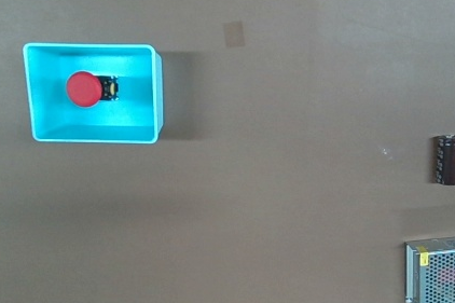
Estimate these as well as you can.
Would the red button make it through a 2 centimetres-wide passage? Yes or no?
No
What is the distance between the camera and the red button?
Roughly 44.7 centimetres
